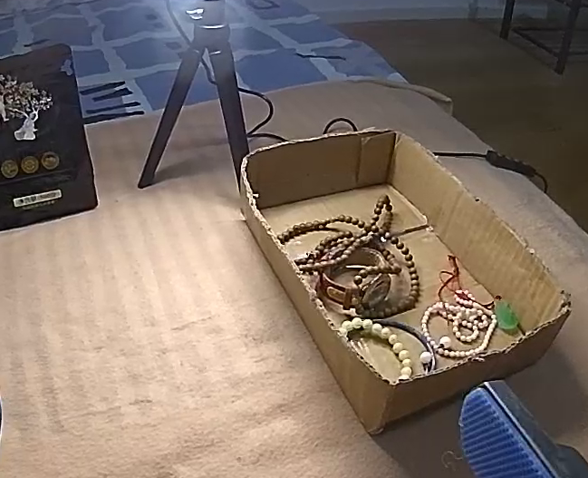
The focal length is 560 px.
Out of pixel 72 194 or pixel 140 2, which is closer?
pixel 72 194

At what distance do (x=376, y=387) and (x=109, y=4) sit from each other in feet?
3.349

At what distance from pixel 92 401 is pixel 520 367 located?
311 millimetres

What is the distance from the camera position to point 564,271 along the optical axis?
1.597 feet

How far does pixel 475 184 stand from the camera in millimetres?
589

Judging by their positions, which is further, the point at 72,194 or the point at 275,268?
the point at 72,194

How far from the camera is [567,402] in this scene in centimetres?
37.8

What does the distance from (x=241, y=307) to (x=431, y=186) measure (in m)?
0.209

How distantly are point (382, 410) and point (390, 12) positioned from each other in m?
1.964

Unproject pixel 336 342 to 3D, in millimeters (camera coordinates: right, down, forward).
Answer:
(27, 65, 347)

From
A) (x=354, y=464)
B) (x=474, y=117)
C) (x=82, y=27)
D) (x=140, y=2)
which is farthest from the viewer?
(x=474, y=117)

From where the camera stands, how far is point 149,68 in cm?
80.5

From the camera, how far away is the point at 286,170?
51.1 centimetres

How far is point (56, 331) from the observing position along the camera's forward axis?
0.396m

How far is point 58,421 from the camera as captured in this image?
0.338 meters

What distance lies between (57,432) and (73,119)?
280mm

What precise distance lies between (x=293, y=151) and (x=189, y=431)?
0.267 meters

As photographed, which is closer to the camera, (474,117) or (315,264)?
(315,264)

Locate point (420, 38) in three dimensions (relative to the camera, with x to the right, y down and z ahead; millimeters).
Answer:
(474, -717, 1904)

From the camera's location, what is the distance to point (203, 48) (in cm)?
47.7

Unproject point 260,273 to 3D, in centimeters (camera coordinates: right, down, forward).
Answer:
(-2.8, 2.8, 46.2)

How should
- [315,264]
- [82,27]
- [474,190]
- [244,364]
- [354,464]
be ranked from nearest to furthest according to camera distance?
1. [354,464]
2. [244,364]
3. [315,264]
4. [474,190]
5. [82,27]

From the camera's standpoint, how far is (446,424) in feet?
1.184
